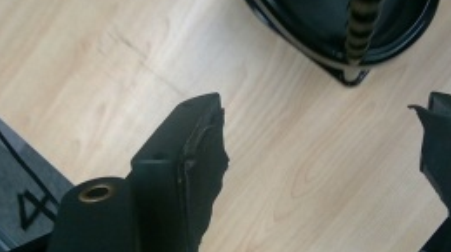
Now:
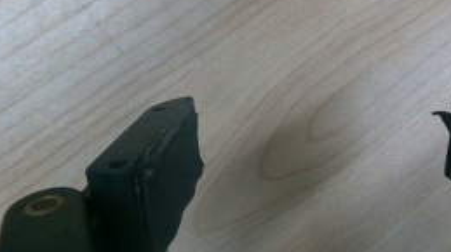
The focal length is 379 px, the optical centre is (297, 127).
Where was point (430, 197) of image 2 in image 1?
[357, 194]
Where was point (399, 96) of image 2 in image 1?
[335, 159]
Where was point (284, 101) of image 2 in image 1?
[294, 171]
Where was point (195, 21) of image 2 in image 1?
[259, 151]
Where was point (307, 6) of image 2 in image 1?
[294, 136]
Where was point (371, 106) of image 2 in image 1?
[326, 166]
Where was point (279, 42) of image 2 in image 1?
[288, 151]
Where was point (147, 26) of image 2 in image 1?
[244, 157]
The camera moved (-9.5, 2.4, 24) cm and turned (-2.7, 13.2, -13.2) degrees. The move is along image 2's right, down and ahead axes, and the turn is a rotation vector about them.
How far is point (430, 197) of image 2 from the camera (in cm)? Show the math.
In image 1: (357, 194)
Lens distortion: small
Corrected for the turn = (357, 194) rotated by (2.7, -13.2, 13.2) degrees = (255, 177)
Disparity in x = 255 − 430 = -175 px
Pixels from centre = 255 − 297 = -42 px
Depth = (focal length × move right − pixels from centre × move ahead) ÷ disparity = (379 × (-9.5) − (-42) × 24) ÷ (-175) = (-3600.5 − (-1008)) ÷ (-175) = -2592.5 ÷ (-175) = 14.8 cm
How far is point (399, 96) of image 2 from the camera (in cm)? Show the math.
In image 1: (335, 159)
Lens distortion: small
Corrected for the turn = (335, 159) rotated by (2.7, -13.2, 13.2) degrees = (242, 139)
Disparity in x = 242 − 399 = -157 px
Pixels from centre = 242 − 297 = -55 px
Depth = (focal length × move right − pixels from centre × move ahead) ÷ disparity = (379 × (-9.5) − (-55) × 24) ÷ (-157) = (-3600.5 − (-1320)) ÷ (-157) = -2280.5 ÷ (-157) = 14.5 cm
